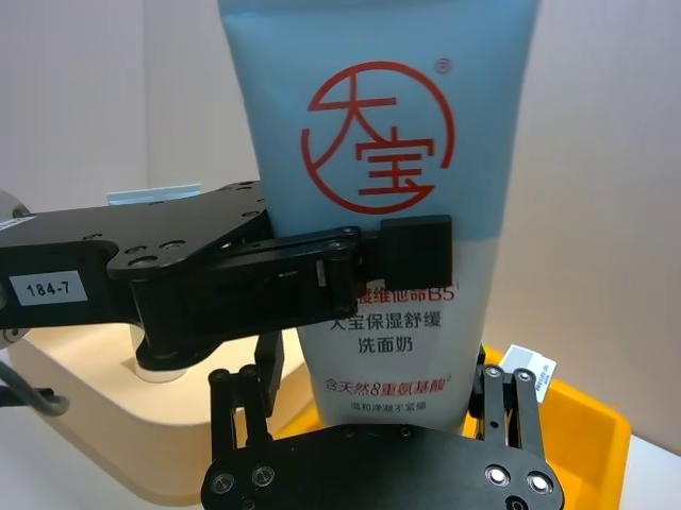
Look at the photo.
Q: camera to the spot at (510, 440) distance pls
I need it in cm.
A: 13.3 centimetres.
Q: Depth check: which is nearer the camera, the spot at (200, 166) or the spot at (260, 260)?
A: The spot at (260, 260).
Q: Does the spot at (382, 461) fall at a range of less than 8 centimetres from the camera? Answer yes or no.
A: No.
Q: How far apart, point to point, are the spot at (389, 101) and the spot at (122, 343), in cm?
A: 41.7 centimetres.
